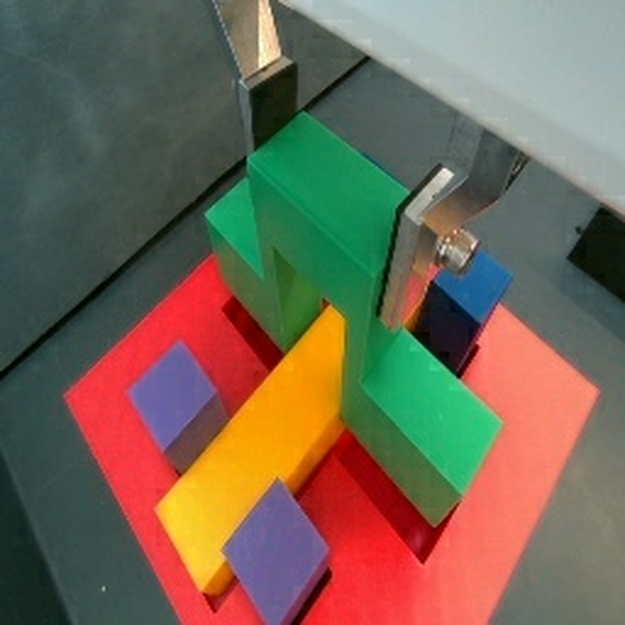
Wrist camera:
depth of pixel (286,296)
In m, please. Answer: 0.20 meters
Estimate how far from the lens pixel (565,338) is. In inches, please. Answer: 12 inches
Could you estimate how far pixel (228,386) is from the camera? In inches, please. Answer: 9 inches
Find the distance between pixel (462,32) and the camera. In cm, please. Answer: 6 centimeters
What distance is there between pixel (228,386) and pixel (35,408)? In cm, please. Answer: 17 centimeters
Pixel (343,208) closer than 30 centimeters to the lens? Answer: Yes
